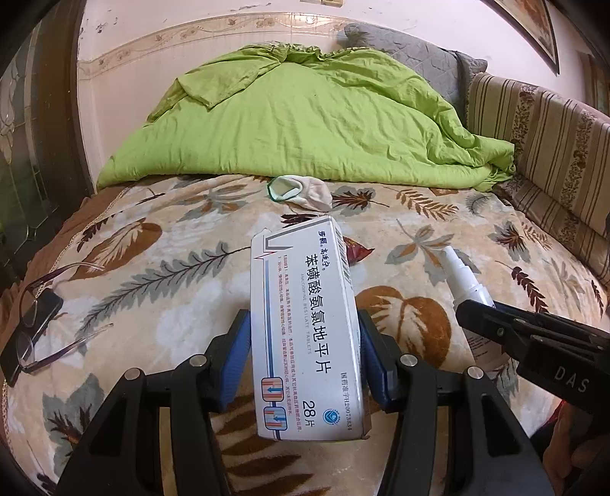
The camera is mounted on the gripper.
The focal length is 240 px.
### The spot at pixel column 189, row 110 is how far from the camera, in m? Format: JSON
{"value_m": 0.455}

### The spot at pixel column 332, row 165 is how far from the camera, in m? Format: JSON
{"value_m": 0.494}

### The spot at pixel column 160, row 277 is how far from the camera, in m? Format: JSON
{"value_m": 0.239}

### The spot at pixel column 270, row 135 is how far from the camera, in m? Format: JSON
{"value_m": 0.482}

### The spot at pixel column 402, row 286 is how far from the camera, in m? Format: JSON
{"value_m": 0.255}

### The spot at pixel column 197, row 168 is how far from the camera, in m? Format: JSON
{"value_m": 0.459}

